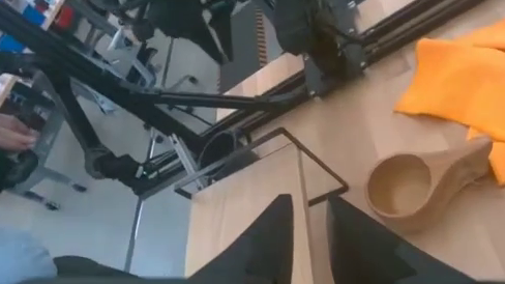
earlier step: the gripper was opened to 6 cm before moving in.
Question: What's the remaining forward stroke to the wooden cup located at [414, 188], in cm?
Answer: Around 30.4cm to go.

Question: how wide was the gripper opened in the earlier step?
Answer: 6 cm

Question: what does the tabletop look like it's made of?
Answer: light wood

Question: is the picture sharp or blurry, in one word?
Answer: blurry

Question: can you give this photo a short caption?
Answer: robot workspace with a scoop and cloth

